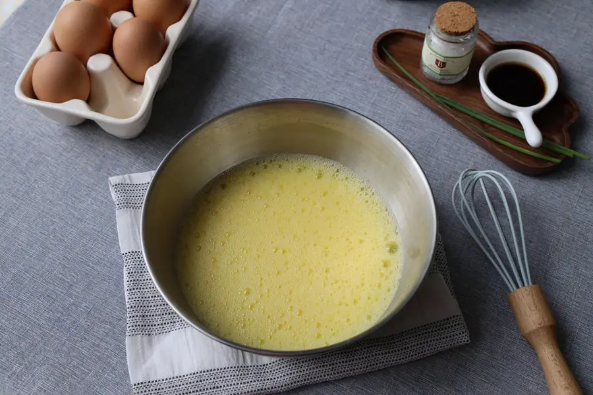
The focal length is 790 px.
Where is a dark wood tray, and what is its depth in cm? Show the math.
Pixel: (474, 100)
Edge pixels: (375, 41), (568, 145)
Size in pixels = √((568 − 375)² + (145 − 41)²) = 219 px
Real size ≈ 19.4 cm
Depth = focal length × real size ÷ size in pixels = 790 × 19.4 ÷ 219 = 70.0 cm
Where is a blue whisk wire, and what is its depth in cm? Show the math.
Pixel: (479, 231)
Edge pixels: (467, 169), (522, 286)
Size in pixels = √((522 − 467)² + (286 − 169)²) = 129 px
Real size ≈ 10.4 cm
Depth = focal length × real size ÷ size in pixels = 790 × 10.4 ÷ 129 = 63.7 cm
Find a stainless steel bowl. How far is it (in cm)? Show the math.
Pixel: (296, 139)
Edge pixels: (147, 192), (426, 180)
Size in pixels = √((426 − 147)² + (192 − 180)²) = 279 px
Real size ≈ 21.6 cm
Depth = focal length × real size ÷ size in pixels = 790 × 21.6 ÷ 279 = 61.2 cm
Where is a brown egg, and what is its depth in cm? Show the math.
Pixel: (138, 47)
Edge pixels: (136, 81), (139, 18)
Size in pixels = √((139 − 136)² + (81 − 18)²) = 63 px
Real size ≈ 5.3 cm
Depth = focal length × real size ÷ size in pixels = 790 × 5.3 ÷ 63 = 66.5 cm
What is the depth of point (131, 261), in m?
0.62
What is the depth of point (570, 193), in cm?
65.9
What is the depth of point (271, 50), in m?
0.73
